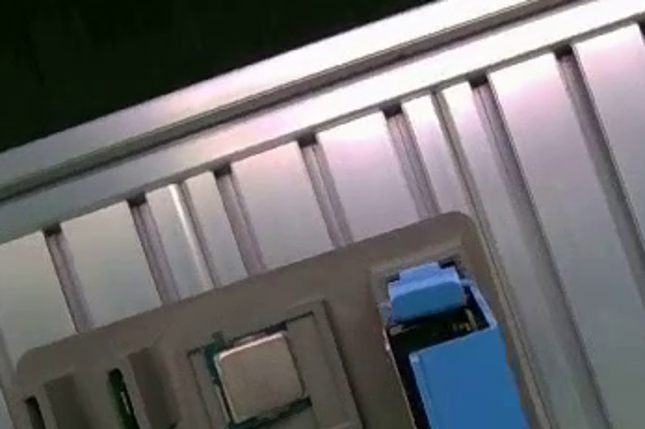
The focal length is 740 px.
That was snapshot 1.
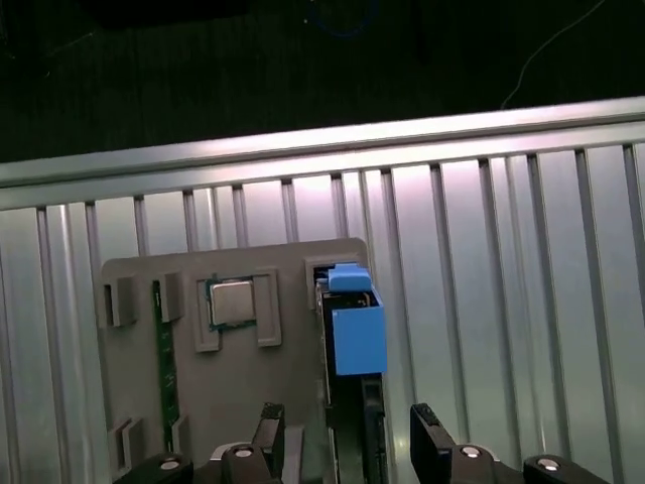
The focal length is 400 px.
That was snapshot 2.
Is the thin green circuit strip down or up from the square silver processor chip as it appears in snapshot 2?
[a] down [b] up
[a] down
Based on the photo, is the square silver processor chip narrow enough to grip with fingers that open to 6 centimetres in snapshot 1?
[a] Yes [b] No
[a] Yes
